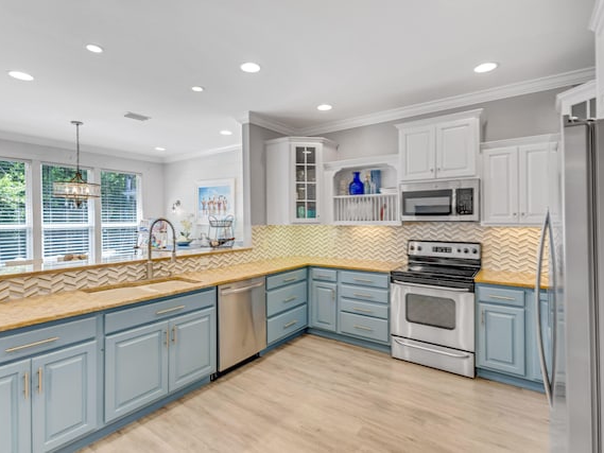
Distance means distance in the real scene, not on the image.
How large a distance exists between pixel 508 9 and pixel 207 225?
578cm

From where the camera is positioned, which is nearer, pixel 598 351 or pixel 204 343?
pixel 598 351

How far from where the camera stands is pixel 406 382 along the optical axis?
2926mm

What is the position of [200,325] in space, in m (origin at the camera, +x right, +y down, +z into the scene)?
(-0.85, 0.82, 2.80)

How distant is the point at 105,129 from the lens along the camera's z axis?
4981mm

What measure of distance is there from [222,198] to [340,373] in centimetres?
432

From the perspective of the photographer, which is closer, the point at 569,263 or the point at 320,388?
the point at 569,263

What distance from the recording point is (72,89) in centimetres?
335

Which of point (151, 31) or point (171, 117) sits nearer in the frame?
point (151, 31)

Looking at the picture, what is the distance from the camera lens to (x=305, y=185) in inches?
166

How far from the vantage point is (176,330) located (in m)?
2.61

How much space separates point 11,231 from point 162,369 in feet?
14.8

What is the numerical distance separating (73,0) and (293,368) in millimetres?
3198

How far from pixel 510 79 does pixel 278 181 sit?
102 inches

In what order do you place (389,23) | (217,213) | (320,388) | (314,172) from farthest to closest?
(217,213)
(314,172)
(320,388)
(389,23)

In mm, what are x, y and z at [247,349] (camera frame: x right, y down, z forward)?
(-522, 1188, 3247)

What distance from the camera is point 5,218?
517 centimetres

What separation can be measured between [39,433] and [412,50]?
11.4 feet

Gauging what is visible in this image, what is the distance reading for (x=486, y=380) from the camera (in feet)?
9.71

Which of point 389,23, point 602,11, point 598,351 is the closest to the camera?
point 598,351

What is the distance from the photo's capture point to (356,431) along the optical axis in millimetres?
2280

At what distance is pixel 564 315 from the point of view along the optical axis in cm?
113

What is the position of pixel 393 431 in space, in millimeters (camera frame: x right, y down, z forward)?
(618, 1387, 2276)
